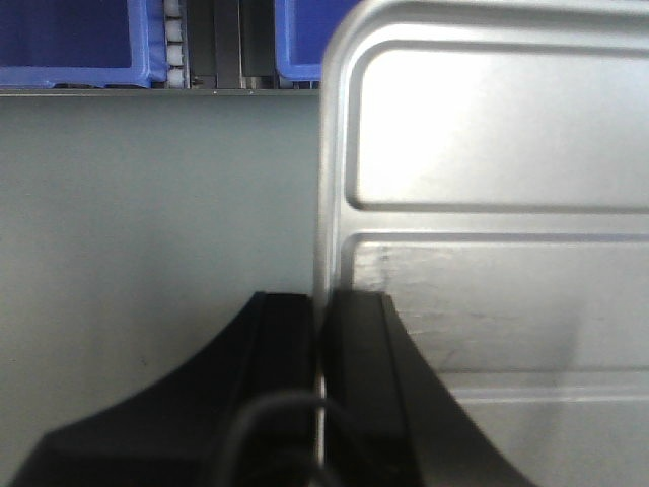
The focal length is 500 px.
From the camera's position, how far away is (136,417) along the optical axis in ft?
0.212

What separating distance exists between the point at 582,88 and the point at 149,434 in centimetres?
12.1

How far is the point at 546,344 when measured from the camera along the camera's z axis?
14.0cm

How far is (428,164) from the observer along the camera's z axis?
12.5cm

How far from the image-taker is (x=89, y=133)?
901mm

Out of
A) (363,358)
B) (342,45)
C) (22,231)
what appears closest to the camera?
(363,358)

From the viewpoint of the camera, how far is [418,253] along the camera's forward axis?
0.427 feet

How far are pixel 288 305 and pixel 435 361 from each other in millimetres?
53

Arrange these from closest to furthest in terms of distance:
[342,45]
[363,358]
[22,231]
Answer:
[363,358]
[342,45]
[22,231]

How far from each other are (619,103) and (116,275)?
916mm

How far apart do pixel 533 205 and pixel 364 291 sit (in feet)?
0.161

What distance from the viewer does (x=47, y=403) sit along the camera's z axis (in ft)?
3.042

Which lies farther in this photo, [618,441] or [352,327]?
[618,441]

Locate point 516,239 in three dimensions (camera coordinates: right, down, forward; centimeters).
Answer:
(5.3, 0.5, 13.2)

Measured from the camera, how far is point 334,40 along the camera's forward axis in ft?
0.382

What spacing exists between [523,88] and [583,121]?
1.8 cm

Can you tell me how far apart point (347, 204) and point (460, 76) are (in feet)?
0.134

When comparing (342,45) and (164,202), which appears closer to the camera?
(342,45)

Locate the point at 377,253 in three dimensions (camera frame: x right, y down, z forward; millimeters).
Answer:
(17, 8, 129)

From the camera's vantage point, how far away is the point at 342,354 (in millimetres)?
89

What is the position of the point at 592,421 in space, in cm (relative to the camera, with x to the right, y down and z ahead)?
(8.2, 5.9, 14.8)

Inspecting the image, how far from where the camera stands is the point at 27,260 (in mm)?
913
